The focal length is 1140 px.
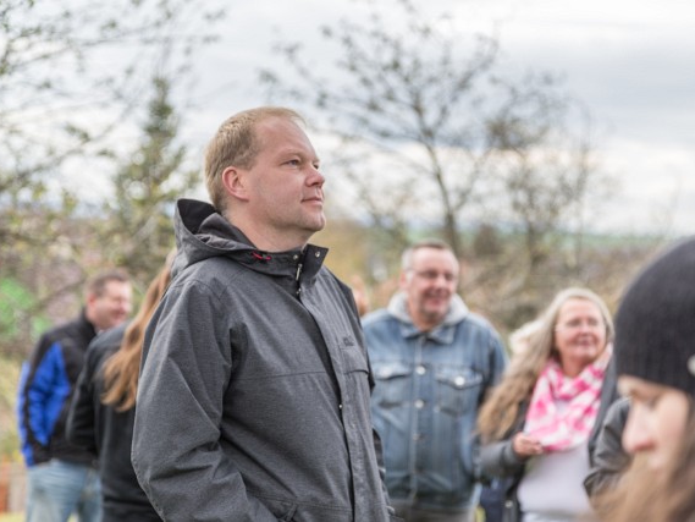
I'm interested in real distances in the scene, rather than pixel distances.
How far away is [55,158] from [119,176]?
1162 millimetres

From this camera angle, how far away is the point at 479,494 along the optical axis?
21.1ft

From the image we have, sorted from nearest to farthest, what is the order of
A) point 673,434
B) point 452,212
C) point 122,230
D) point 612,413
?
point 673,434 → point 612,413 → point 122,230 → point 452,212

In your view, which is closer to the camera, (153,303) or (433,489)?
(153,303)

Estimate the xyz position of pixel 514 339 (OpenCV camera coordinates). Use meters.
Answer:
(0.98, 0.46, 6.62)

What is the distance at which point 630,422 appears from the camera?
175 cm

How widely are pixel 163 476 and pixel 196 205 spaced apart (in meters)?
0.90

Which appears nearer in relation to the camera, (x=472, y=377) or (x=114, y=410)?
(x=114, y=410)

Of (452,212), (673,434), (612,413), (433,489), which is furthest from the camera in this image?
(452,212)

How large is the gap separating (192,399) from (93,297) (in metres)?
4.34

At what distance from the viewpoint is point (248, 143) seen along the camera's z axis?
356 centimetres

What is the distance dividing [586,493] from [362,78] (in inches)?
260

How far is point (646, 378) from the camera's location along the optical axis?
5.46 ft

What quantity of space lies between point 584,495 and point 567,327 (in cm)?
90

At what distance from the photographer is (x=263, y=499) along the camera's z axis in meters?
3.23

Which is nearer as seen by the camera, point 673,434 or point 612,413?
point 673,434

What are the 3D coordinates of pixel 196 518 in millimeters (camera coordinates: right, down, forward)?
(-416, 709, 3124)

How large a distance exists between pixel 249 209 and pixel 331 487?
0.89 meters

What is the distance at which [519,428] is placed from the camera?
5874 mm

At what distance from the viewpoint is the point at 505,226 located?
13.2m

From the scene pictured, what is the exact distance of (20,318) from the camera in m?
8.73

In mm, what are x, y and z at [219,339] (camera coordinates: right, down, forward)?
(-365, 223, 3237)

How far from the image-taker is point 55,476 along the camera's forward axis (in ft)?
23.4
